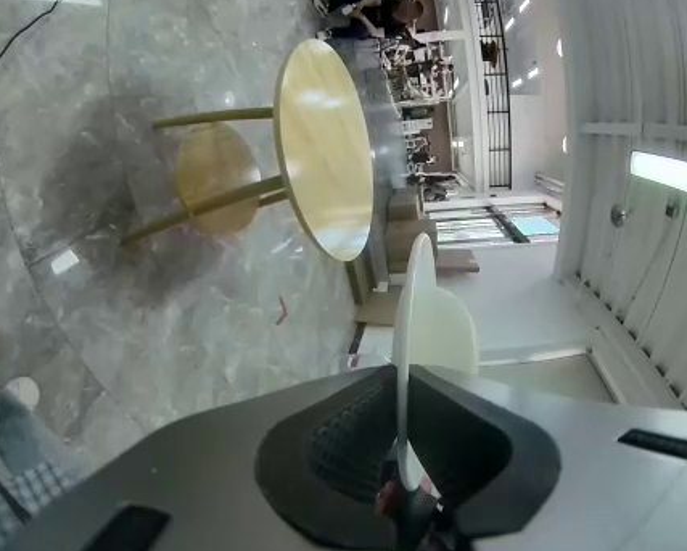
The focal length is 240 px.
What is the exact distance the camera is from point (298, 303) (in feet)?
5.50

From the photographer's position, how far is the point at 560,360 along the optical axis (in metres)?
1.73

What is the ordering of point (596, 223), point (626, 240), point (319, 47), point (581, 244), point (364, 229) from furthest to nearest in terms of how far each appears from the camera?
point (581, 244)
point (596, 223)
point (626, 240)
point (364, 229)
point (319, 47)

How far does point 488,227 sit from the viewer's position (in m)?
4.59

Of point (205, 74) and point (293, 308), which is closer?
point (205, 74)

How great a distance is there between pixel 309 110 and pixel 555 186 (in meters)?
6.92

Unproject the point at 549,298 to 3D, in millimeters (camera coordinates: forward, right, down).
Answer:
(2187, 2341, 336)

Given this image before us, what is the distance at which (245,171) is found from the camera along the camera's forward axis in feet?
2.60

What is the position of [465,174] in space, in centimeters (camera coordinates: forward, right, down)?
(603.3, 345.8, -291.7)

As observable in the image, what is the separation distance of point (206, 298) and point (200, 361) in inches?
9.91

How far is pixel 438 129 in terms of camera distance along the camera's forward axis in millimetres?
5827

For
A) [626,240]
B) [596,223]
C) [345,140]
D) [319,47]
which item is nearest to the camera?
[319,47]

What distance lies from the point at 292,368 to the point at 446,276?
7.629 feet

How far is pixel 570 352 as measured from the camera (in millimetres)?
1706

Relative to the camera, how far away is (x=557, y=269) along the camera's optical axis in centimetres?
231.8

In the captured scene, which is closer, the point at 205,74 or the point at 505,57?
the point at 205,74

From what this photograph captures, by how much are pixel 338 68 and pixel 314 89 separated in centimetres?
19.9

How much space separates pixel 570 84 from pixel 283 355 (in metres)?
3.50

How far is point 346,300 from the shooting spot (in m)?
2.53

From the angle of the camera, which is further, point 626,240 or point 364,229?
point 626,240

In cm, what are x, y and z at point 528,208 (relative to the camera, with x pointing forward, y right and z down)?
(494.4, 471.6, -168.1)

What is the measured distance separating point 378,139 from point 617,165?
2.82 metres

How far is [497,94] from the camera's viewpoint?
15.110ft
